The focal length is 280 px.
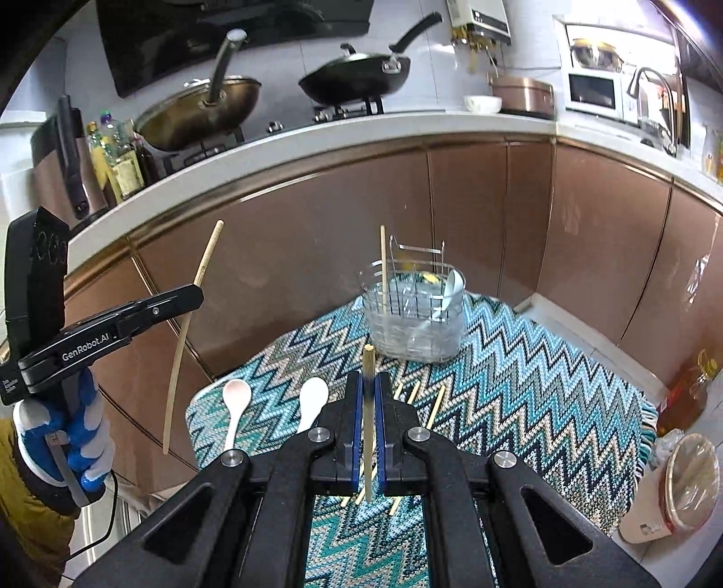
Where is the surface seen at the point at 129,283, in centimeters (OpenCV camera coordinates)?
(-39.3, -4.1, 33.2)

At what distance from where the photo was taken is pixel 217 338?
0.472 metres

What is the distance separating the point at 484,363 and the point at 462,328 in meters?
0.074

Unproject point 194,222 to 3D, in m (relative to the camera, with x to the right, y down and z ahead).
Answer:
(-0.268, -0.132, 0.354)

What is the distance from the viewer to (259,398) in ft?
1.333

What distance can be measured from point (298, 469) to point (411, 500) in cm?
27.6

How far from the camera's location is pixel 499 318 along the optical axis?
466 millimetres

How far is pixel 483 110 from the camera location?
916mm

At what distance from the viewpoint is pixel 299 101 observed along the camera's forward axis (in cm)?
77.0

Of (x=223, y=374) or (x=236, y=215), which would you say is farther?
(x=223, y=374)

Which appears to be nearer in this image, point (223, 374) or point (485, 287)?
point (223, 374)

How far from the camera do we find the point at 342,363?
0.446 meters

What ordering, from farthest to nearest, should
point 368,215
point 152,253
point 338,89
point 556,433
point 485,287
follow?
point 485,287 → point 338,89 → point 368,215 → point 152,253 → point 556,433

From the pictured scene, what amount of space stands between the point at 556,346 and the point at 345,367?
361 mm

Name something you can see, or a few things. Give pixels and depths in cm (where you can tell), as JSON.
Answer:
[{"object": "wire utensil basket", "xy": [415, 317]}, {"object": "oil bottle", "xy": [691, 389]}, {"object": "white spoon", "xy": [453, 287], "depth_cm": 36.0}, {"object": "lined bin", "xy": [691, 479]}]

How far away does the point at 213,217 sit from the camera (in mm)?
368

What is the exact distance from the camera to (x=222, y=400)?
406 millimetres

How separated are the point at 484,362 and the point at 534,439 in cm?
15.0
